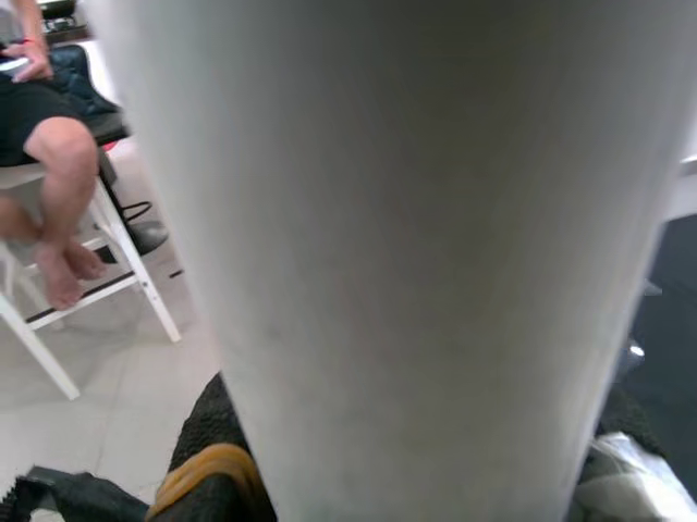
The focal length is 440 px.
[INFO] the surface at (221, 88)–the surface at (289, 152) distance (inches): 0.3
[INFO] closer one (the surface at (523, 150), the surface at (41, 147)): surface at (523, 150)
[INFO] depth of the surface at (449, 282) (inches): 1.7
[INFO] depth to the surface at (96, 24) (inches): 1.6
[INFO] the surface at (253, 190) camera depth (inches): 1.6
